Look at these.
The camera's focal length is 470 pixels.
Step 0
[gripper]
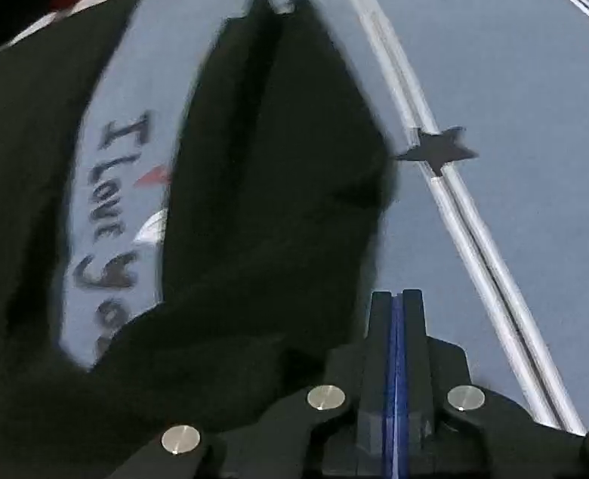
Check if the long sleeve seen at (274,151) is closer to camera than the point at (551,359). no
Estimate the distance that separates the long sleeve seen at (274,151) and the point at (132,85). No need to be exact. 174 mm
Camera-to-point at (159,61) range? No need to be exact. 373 mm
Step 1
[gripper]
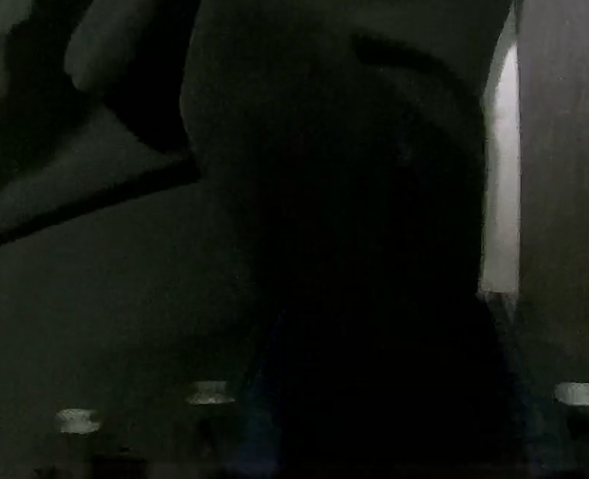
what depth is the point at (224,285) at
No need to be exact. 163 mm
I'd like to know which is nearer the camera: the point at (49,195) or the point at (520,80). the point at (520,80)
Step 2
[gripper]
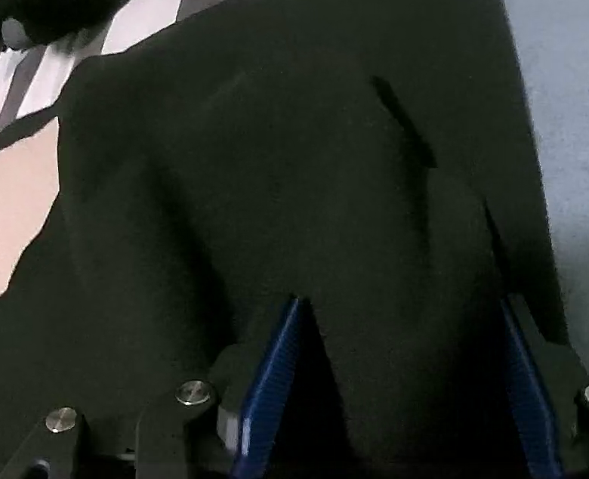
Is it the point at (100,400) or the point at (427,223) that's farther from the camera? the point at (100,400)
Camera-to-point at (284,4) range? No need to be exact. 180 mm
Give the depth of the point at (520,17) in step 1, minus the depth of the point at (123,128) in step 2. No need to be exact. -36 mm
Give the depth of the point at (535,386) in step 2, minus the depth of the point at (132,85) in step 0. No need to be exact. -283 mm
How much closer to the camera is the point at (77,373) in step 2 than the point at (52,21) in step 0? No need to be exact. 342 mm
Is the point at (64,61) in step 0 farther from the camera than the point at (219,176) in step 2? yes
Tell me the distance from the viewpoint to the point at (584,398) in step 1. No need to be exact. 77 mm
